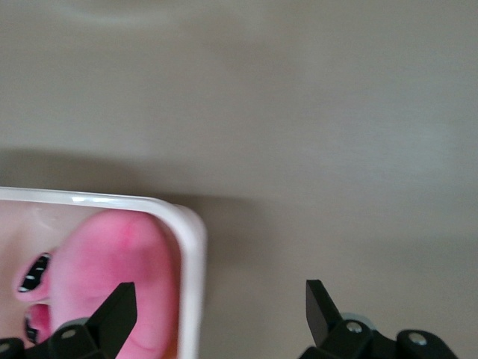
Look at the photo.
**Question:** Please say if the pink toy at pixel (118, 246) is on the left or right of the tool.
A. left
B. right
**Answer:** A. left

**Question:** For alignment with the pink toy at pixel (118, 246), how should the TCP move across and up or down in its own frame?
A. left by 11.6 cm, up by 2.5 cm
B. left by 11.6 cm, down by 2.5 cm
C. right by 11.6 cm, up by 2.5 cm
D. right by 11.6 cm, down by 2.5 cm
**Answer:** B. left by 11.6 cm, down by 2.5 cm

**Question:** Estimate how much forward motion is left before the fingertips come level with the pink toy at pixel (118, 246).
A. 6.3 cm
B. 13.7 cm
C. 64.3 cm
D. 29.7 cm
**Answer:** B. 13.7 cm

